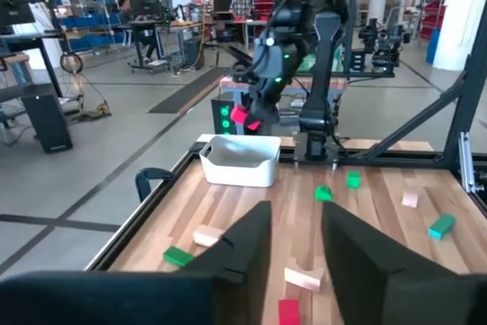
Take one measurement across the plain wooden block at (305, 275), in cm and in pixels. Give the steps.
True size ≈ 6.0 cm
Edge pixels: (285, 267), (320, 281)
Size in the image = √((320 − 285)² + (281 − 267)²) = 38 px
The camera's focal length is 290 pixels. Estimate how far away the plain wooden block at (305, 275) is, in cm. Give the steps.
Depth = focal length × true size ÷ size in the image = 290 × 6.0 ÷ 38 = 45.8 cm
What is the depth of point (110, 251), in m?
0.54
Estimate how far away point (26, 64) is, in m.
3.10
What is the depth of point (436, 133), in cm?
272.5
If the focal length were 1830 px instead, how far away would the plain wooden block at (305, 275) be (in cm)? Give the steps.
Depth = focal length × true size ÷ size in the image = 1830 × 6.0 ÷ 38 = 288.9 cm
